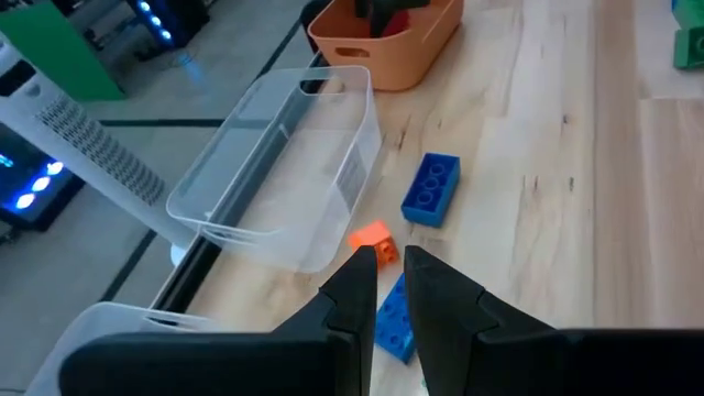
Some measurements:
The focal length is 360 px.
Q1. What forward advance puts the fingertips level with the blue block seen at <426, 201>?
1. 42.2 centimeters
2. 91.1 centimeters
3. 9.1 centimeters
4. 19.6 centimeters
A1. 4

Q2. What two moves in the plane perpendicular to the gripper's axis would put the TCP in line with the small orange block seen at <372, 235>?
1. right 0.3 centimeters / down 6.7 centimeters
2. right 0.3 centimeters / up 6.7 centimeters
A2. 1

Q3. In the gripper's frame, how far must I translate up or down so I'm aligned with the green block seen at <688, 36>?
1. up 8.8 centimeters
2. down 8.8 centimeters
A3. 1

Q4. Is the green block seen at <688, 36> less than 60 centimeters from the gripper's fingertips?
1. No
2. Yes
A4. 2

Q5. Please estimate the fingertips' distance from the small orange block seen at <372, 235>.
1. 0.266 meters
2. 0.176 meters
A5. 2

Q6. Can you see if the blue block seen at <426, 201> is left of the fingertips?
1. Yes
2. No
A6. 2

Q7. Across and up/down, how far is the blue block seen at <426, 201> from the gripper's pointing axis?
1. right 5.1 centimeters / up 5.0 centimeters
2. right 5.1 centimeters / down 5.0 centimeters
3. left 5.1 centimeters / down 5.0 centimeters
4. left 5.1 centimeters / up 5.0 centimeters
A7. 2

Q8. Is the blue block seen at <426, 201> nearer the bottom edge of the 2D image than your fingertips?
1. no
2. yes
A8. 1

